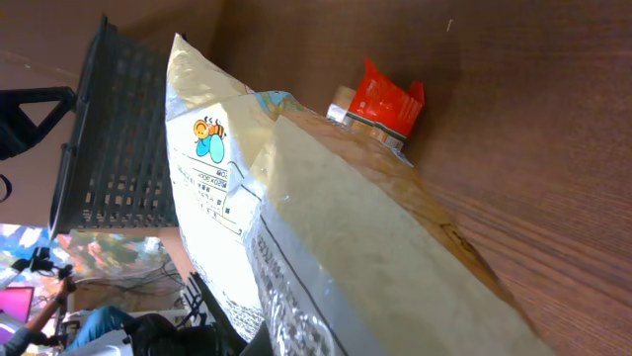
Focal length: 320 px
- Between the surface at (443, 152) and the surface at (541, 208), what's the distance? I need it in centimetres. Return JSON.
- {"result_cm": 10.5}
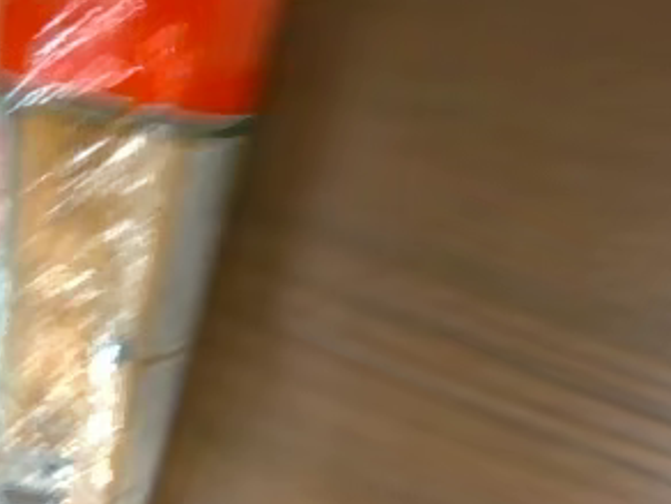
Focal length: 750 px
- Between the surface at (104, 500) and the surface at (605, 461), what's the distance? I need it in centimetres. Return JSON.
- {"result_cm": 17.3}
